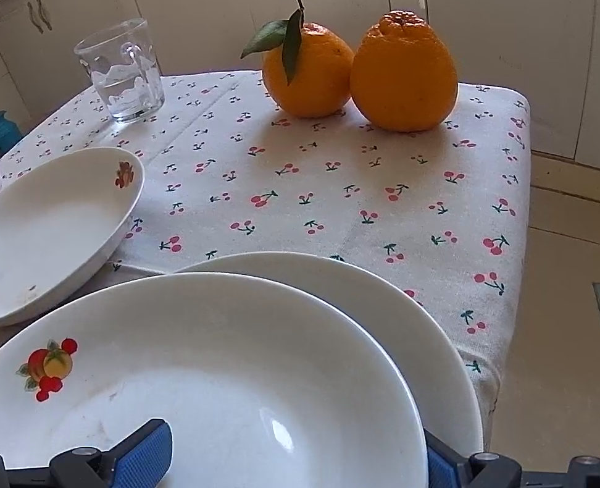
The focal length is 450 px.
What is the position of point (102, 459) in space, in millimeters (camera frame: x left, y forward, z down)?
(47, 94, 50)

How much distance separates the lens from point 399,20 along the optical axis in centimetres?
29.4

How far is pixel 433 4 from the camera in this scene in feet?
3.00

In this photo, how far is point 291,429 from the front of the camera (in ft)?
0.46

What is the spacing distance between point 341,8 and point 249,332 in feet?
3.49

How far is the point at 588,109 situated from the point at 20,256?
44.12 inches

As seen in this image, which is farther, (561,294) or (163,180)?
(561,294)

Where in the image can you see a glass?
(121, 69)

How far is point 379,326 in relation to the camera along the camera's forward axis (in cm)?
17.2

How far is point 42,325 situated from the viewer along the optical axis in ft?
0.53

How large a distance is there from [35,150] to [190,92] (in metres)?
0.20

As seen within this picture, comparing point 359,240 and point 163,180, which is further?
point 163,180

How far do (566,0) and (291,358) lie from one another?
1.01 m

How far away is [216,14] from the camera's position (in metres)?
1.15

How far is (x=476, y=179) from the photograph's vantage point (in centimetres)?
28.6

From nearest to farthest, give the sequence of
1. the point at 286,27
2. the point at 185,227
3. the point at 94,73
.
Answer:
the point at 185,227 < the point at 286,27 < the point at 94,73

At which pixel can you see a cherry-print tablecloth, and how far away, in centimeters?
(333, 189), 30.0 centimeters

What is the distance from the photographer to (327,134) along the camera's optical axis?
35.5cm

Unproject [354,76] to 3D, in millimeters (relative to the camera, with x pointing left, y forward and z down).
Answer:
(-41, 328, -127)
